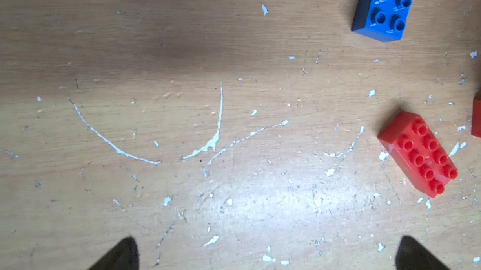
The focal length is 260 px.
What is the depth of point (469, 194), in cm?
25.7
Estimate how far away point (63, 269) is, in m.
0.187
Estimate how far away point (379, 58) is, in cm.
21.9
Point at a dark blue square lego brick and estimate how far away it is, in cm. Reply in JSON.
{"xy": [384, 3], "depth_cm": 19.1}
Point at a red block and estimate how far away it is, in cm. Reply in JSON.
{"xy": [408, 139], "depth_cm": 20.9}
